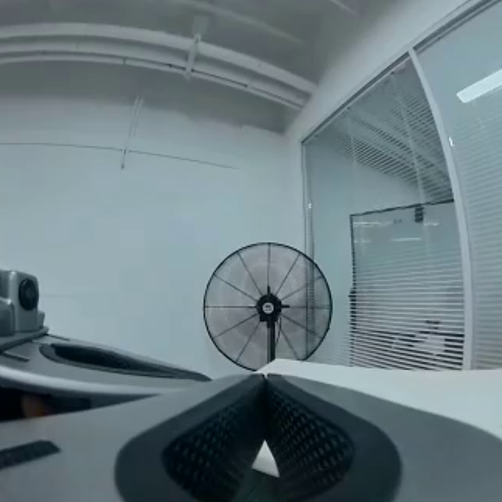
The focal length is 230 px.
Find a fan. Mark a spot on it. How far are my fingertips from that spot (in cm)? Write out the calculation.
Where the fingertips would meet: pixel (255, 370), depth: about 10.7 cm
Fan: pixel (266, 302), depth: about 141.9 cm
Forward = object depth - fingertip depth = 141.9 - 10.7 = 131.2 cm
Right of the fingertips: about -1.2 cm
Down from the fingertips: about 20.5 cm
Distance = sqrt(forward^2 + right^2 + down^2) = sqrt(131.2^2 + (-1.2)^2 + 20.5^2) = 132.8 cm
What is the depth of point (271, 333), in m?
1.388
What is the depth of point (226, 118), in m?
1.881
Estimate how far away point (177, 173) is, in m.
1.654
